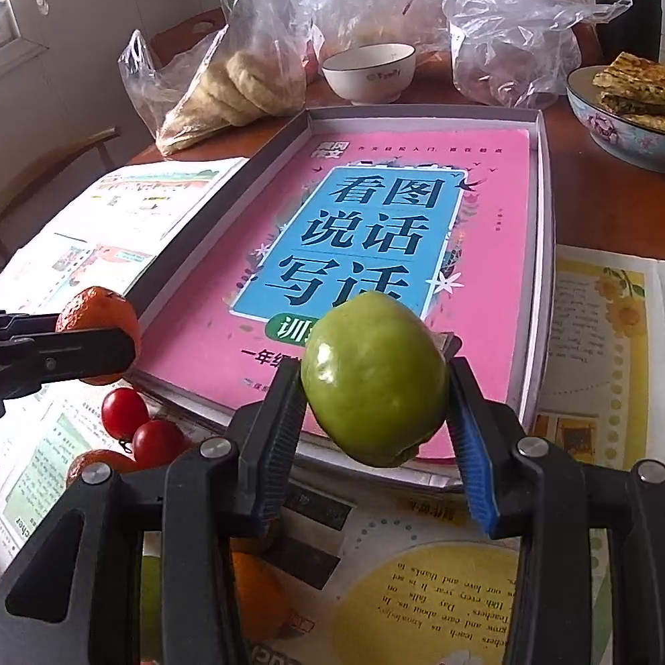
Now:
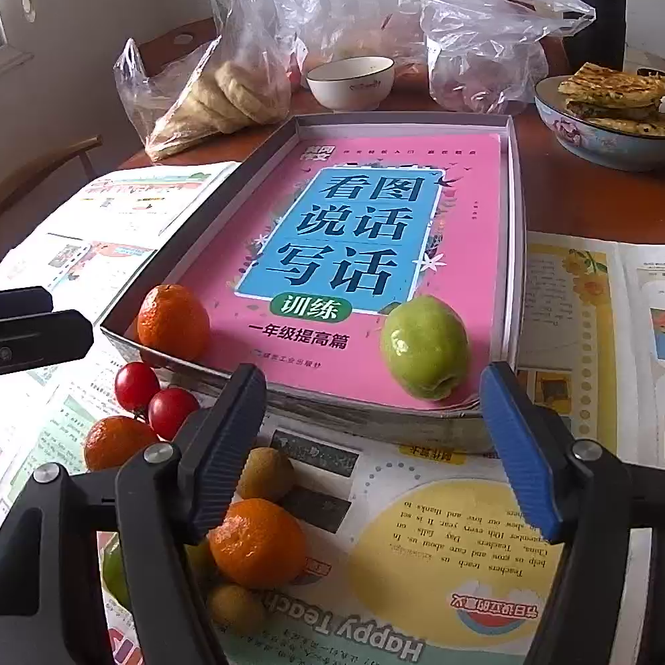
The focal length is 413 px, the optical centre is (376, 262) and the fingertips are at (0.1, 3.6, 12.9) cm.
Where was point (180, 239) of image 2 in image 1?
[178, 247]
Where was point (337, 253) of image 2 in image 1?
[342, 269]
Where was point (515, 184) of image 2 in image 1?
[544, 188]
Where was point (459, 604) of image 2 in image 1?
out of view
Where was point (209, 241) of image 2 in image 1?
[208, 250]
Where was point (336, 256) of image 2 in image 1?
[341, 272]
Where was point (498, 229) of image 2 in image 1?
[524, 243]
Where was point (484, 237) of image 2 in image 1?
[508, 252]
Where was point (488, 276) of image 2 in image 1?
[510, 300]
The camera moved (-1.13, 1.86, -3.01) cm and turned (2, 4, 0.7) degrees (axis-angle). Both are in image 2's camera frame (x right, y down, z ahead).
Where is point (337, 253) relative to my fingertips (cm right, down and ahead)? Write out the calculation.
In image 1: (342, 269)
Lens distortion: small
With the camera's turn undone = (342, 269) rotated by (-2, -4, -0.7) degrees = (313, 284)
Disparity in y = 284 - 253 = 31 px
Pixels from centre = 284 - 262 = 22 px
Depth = (focal length * move down - pixels from centre * move ahead) / disparity = (413 * 1.86 - 22 * (-3.01)) / 31 = (768.18 - (-66.22)) / 31 = 834.4 / 31 = 26.9 cm
Right of the camera = (x - centre x) * depth / focal length = (337 - 376) * 26.9 / 413 = -2.5 cm
Down from the camera = (y - centre y) * depth / focal length = (253 - 262) * 26.9 / 413 = -0.6 cm
Offset = (right, down, depth) - fingertips = (-2.5, -0.6, 26.9) - (0.1, 3.6, 12.9) = (-2.6, -4.2, 14.0) cm
Between the fingers? no
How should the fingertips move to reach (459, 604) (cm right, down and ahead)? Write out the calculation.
In image 1: out of view, so can't triangulate
Depth: about 11.7 cm
Right of the camera: about 3.2 cm
Down from the camera: about 13.4 cm
Offset = (right, down, depth) - fingertips = (3.2, 13.4, 11.7) - (0.1, 3.6, 12.9) = (3.1, 9.8, -1.2) cm
Between the fingers? no
